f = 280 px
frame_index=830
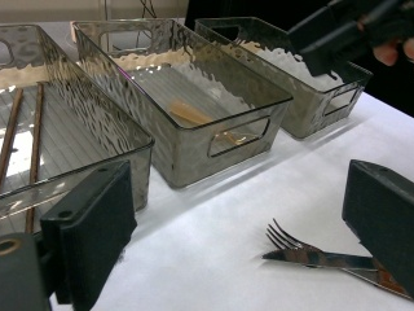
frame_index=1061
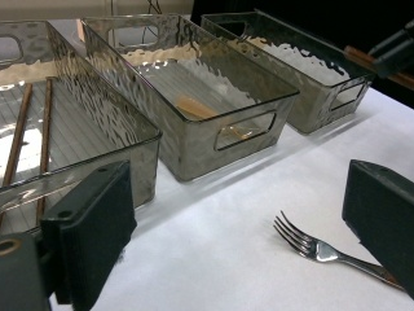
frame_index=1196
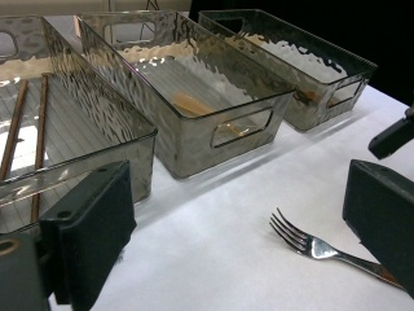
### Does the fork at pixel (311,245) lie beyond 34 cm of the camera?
no

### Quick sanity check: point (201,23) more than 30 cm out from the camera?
yes

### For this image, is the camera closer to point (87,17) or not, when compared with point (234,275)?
no

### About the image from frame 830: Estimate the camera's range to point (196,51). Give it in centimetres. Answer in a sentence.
From where the picture was taken, point (196,51) is about 43.1 cm away.

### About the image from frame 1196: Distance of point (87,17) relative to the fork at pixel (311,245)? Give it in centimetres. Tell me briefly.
Straight-line distance, the fork at pixel (311,245) to point (87,17): 38.9 cm.

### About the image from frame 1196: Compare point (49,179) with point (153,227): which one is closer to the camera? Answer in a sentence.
Between point (49,179) and point (153,227), the one that comes first in depth is point (49,179).

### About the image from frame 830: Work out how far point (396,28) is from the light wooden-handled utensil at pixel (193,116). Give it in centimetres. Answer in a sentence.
The real-world distance between point (396,28) and the light wooden-handled utensil at pixel (193,116) is approximately 24.2 cm.

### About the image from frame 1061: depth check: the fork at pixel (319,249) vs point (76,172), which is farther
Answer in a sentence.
Of the fork at pixel (319,249) and point (76,172), the one with the larger depth is the fork at pixel (319,249).

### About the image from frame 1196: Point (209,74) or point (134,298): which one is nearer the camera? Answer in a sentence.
From the camera's viewpoint, the closer of point (209,74) and point (134,298) is point (134,298).

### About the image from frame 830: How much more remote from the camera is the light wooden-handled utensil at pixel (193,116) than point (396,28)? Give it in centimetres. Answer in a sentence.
From the viewpoint, the light wooden-handled utensil at pixel (193,116) is farther than point (396,28) by approximately 19.8 cm.

